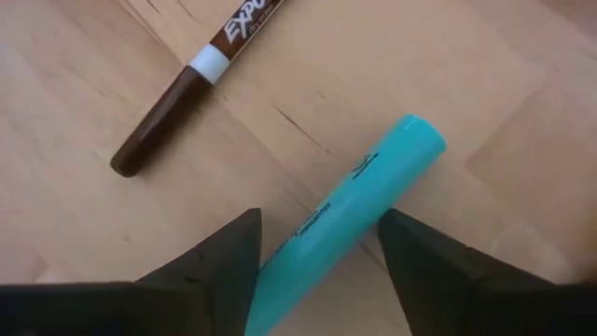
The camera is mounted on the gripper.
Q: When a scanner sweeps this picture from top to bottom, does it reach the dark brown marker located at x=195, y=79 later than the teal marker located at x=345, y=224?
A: no
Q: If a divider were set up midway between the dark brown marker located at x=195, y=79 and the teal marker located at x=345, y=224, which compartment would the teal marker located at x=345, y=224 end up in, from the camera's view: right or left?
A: right
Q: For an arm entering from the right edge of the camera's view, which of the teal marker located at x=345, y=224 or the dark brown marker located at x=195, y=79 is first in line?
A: the teal marker
